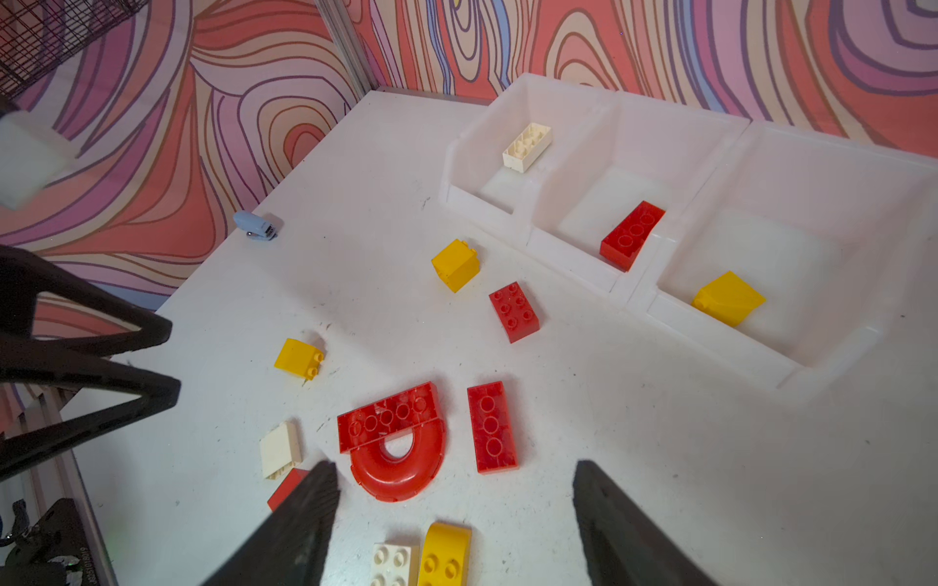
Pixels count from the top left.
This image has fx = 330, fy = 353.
**Question:** Is it wrong to say the yellow brick at pixel (728, 298) isn't to the left of the red D-shaped arch?
**Answer:** no

**Question:** Going from the top of the image toward the bottom, which do you get to later: the white brick at pixel (526, 147) or the red D-shaped arch?
**Answer:** the red D-shaped arch

**Question:** To find the red D-shaped arch in the image after spotting the red brick at pixel (631, 236), should I look right or left?
**Answer:** left

**Question:** If a photographer sorted just the white brick at pixel (526, 147) and the red D-shaped arch into near and far layers, would the white brick at pixel (526, 147) go in the background or the foreground?
**Answer:** the background

**Question:** Seen from the wrist camera, if the arm fetches the white brick at pixel (526, 147) and brings it back to the gripper's starting point, is the trip back a move to the left?
**Answer:** yes

